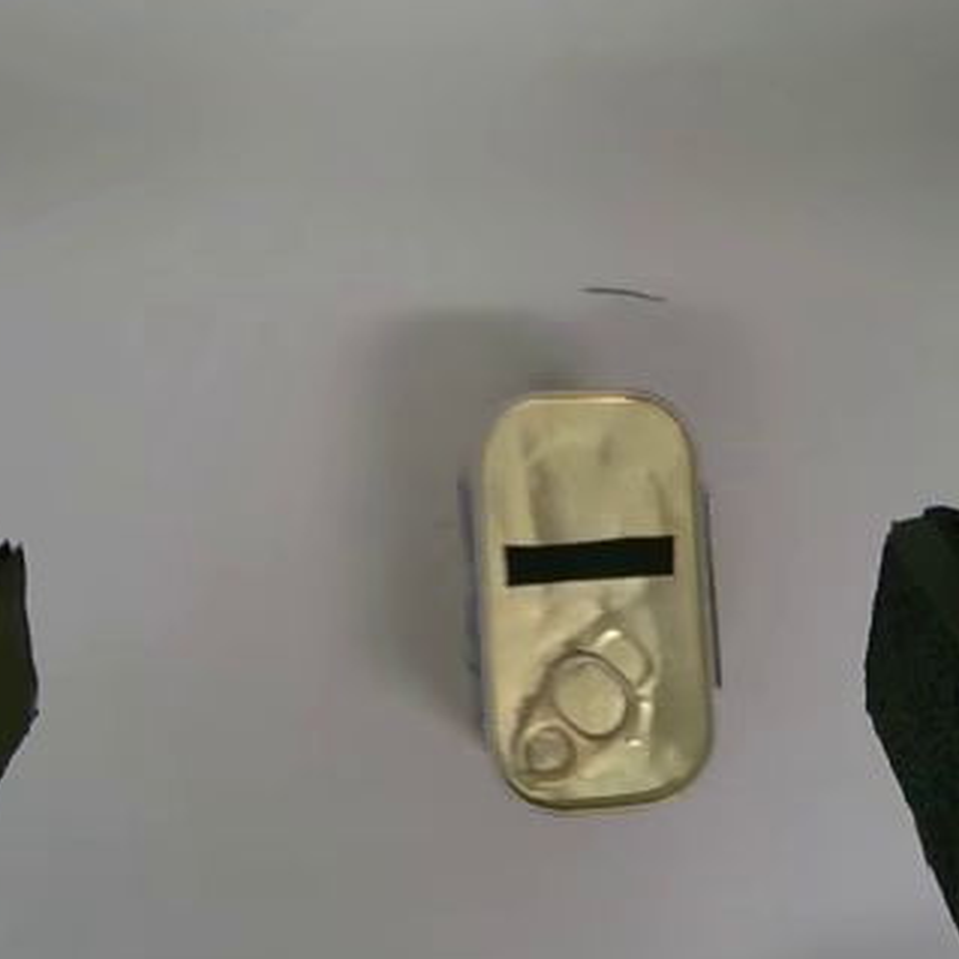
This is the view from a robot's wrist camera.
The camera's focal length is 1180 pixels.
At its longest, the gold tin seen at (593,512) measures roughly 9.6cm.
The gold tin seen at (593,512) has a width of 5.6cm.
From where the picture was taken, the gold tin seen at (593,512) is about 27.7cm away.
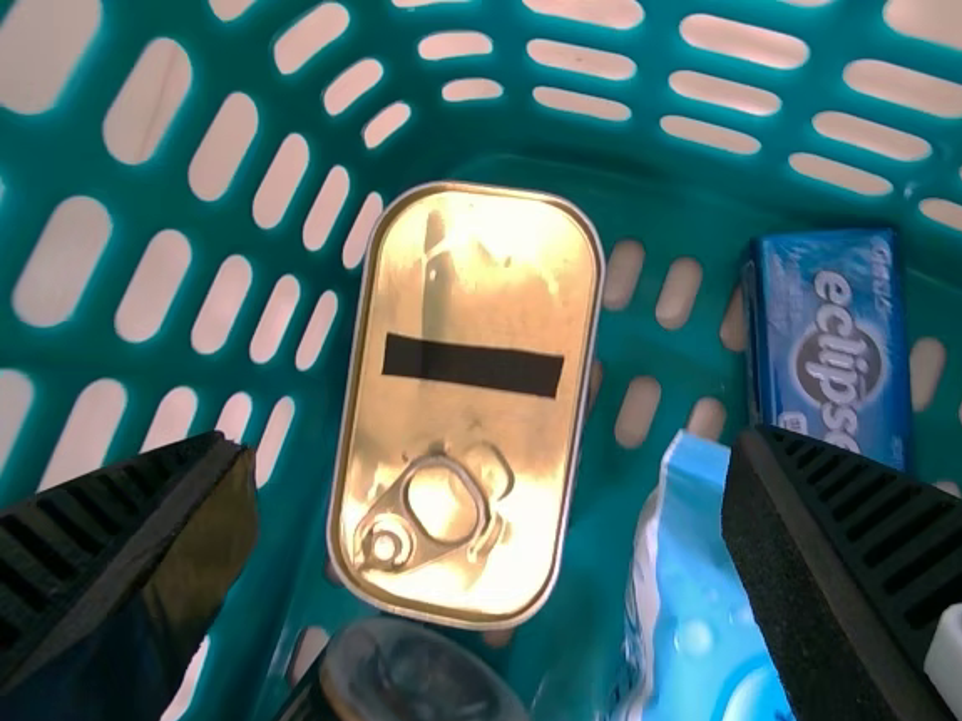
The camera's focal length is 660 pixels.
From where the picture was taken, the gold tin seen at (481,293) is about 15.1cm away.
